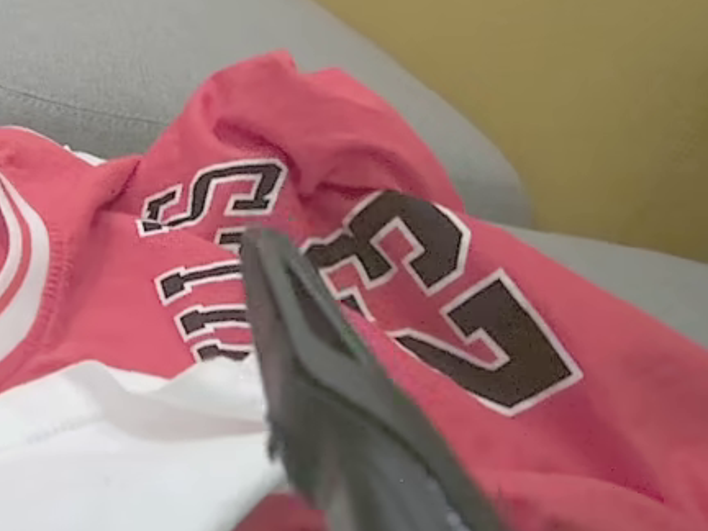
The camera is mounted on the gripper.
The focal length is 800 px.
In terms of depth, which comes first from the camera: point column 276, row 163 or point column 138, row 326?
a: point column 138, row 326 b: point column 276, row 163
a
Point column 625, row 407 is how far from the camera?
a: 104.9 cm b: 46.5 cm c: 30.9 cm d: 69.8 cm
c
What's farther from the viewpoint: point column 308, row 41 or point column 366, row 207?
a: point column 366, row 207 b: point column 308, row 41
b
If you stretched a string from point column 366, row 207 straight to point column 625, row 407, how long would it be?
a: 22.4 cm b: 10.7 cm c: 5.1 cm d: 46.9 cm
b
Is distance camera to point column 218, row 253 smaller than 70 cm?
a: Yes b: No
a
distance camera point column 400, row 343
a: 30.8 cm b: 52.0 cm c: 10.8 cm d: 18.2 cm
a
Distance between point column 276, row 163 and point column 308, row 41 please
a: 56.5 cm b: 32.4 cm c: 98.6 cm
a
